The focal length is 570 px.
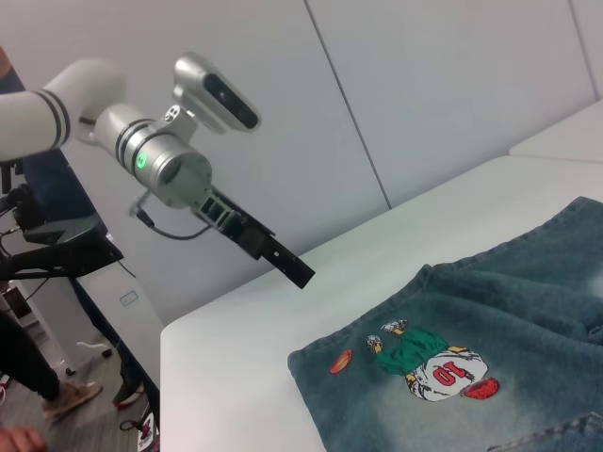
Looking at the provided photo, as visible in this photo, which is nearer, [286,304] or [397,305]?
[397,305]

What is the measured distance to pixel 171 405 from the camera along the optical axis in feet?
1.958

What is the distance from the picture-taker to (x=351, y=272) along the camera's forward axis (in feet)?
2.376

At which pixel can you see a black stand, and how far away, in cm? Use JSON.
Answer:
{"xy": [57, 244], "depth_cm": 143.0}

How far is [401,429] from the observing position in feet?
1.317

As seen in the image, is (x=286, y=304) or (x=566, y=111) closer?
(x=286, y=304)

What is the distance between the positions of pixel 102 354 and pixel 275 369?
2455 millimetres

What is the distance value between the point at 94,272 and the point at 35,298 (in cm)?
144.6

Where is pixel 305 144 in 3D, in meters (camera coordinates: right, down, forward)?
(-0.003, -0.126, 0.865)

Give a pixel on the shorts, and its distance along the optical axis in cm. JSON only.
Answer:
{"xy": [490, 378], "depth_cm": 41.3}

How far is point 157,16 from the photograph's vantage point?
77.4cm

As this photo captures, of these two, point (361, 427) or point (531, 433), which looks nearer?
point (531, 433)

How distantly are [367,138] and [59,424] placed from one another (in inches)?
75.87

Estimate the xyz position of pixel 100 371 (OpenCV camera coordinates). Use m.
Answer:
(-0.931, 0.648, 2.585)

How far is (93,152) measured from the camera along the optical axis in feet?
2.608

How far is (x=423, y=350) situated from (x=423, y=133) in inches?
19.87

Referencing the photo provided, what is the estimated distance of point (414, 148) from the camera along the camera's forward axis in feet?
2.980

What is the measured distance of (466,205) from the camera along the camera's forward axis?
30.27 inches

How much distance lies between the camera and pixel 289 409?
491 millimetres
